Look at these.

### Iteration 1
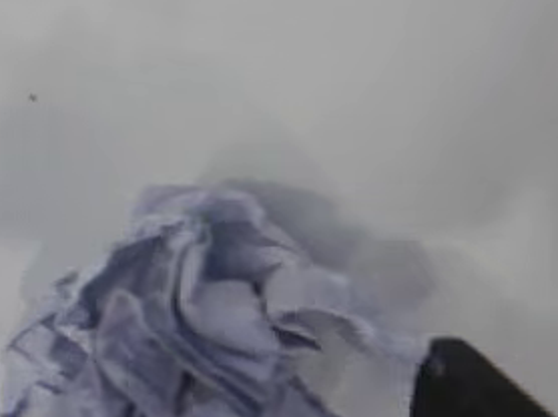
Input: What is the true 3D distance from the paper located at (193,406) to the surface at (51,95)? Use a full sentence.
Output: The estimated distance from the surface at (51,95) to the paper located at (193,406) is 7.5 centimeters.
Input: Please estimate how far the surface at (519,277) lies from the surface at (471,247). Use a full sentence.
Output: A string stretched from the surface at (519,277) to the surface at (471,247) would measure 1.1 centimeters.
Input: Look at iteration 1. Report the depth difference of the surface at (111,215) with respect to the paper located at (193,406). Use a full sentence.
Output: From the camera, the surface at (111,215) is more distant than the paper located at (193,406) by 4.8 centimeters.

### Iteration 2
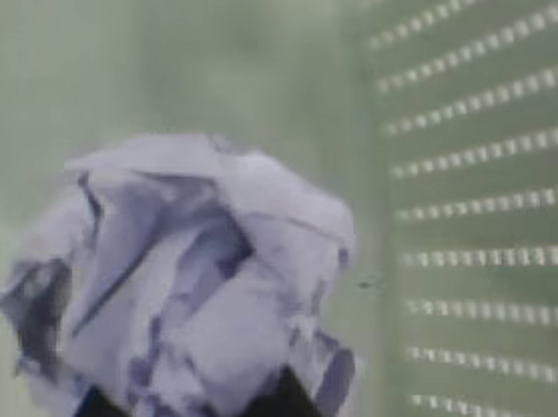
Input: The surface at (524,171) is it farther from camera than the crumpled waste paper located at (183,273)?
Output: Yes

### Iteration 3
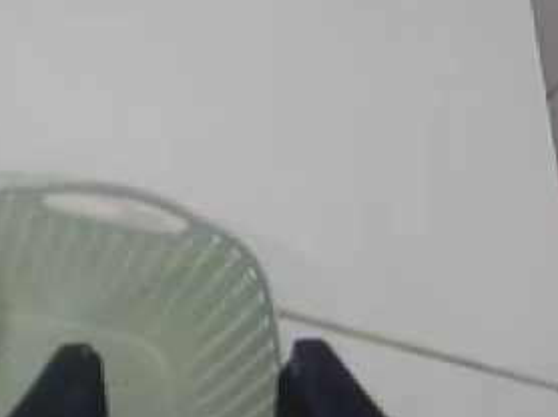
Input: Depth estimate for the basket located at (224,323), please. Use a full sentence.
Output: The camera is separated from the basket located at (224,323) by 48.0 centimeters.

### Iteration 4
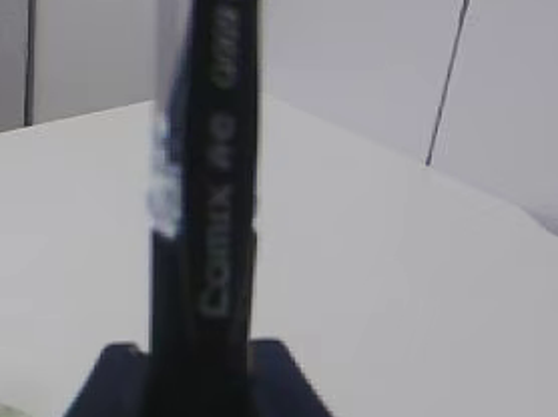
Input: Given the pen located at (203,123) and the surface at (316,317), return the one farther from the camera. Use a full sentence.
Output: Between the pen located at (203,123) and the surface at (316,317), the one lying at greater depth is the surface at (316,317).
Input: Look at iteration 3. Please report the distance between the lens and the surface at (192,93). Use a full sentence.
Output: The surface at (192,93) lies at roughly 61.7 centimeters from the camera.
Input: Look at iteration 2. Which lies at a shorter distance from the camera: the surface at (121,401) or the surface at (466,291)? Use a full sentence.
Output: Measured from the camera, the closer of the surface at (121,401) and the surface at (466,291) is the surface at (121,401).
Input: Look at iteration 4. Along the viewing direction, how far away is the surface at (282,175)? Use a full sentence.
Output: The camera is separated from the surface at (282,175) by 103.1 centimeters.
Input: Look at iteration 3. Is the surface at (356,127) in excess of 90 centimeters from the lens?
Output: No
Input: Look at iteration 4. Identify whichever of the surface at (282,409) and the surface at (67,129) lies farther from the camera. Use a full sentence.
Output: Out of the surface at (282,409) and the surface at (67,129), the one further from the camera is the surface at (67,129).
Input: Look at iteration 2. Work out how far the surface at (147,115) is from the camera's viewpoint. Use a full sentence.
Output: From the look of it, the surface at (147,115) is 23.4 centimeters from the camera.
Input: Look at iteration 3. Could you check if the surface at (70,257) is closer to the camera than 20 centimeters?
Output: No
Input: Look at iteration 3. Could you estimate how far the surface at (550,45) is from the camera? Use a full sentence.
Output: The estimated depth of the surface at (550,45) from the camera is 120.2 centimeters.
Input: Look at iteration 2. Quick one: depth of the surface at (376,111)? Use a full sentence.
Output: Measured from the camera, the surface at (376,111) is 24.3 centimeters away.
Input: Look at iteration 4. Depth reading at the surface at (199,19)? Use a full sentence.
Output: The estimated depth of the surface at (199,19) from the camera is 9.0 centimeters.
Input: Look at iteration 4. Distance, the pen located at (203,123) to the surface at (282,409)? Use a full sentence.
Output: In the real scene, the pen located at (203,123) and the surface at (282,409) are separated by 2.9 centimeters, point to point.
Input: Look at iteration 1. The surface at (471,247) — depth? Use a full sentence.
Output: The surface at (471,247) lies at roughly 19.5 centimeters from the camera.
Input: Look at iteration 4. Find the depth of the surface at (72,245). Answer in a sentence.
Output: The camera's distance to the surface at (72,245) comes out to 83.3 centimeters.
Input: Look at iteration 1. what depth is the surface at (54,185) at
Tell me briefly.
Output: The depth at the surface at (54,185) is 18.7 centimeters.
